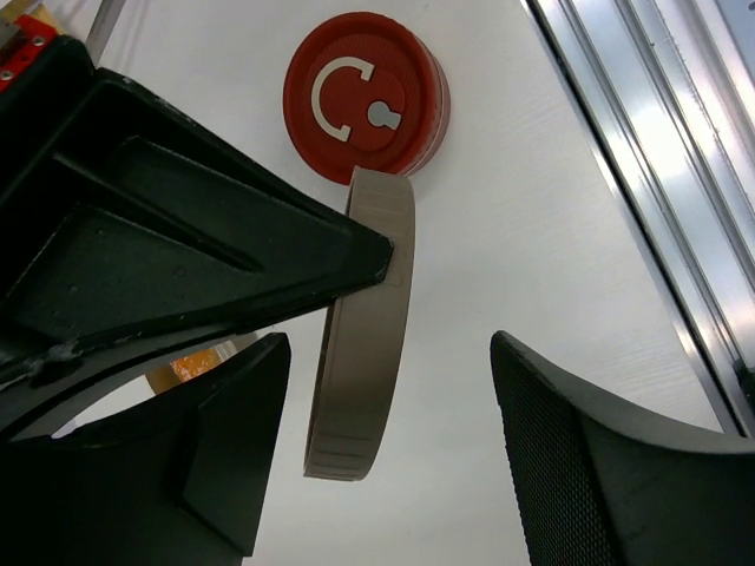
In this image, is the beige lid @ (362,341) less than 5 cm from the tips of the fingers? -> Yes
